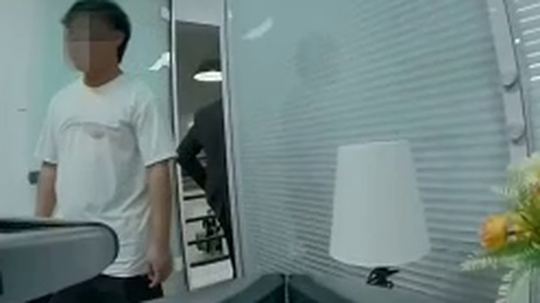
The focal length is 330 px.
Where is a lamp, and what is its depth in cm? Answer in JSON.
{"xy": [375, 221], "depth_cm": 44.0}
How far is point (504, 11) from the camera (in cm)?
53.6
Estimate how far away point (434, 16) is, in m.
0.670
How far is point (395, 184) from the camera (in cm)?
44.8
